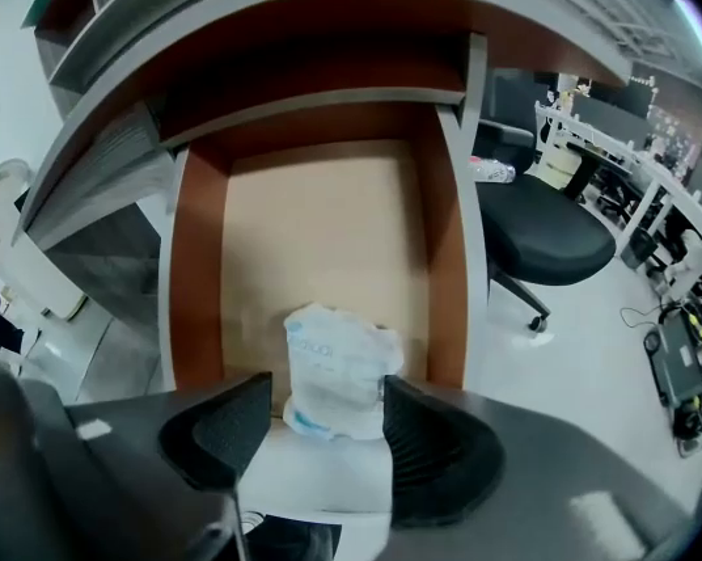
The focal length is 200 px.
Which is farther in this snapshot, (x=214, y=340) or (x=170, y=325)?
(x=214, y=340)

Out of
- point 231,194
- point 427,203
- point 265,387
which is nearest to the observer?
point 265,387

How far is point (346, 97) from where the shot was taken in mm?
89

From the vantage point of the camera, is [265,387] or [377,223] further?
[377,223]

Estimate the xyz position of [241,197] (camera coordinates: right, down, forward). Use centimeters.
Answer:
(-9.7, -7.5, 15.4)

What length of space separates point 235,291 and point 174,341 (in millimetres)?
63

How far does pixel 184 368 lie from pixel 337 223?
0.511ft

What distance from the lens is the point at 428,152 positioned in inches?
4.65

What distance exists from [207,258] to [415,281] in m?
0.164

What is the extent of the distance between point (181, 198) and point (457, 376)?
0.682ft

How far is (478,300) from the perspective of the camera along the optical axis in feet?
0.299

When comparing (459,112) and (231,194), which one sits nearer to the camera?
(459,112)

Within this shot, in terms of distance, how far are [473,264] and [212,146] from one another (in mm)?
210

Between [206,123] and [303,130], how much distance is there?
0.241 ft

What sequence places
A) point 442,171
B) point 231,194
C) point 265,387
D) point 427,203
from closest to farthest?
point 265,387, point 442,171, point 427,203, point 231,194

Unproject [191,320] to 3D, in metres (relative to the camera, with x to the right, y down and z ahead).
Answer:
(-0.114, 0.030, 0.116)

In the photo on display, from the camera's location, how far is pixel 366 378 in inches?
4.44

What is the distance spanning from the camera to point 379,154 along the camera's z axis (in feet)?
0.488

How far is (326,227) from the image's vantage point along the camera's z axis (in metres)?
0.150

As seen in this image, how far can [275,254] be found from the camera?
5.92 inches

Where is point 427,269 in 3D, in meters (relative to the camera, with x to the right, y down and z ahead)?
(0.056, -0.008, 0.143)

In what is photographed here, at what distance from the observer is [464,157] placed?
9.2cm

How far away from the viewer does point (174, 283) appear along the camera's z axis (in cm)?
10.2
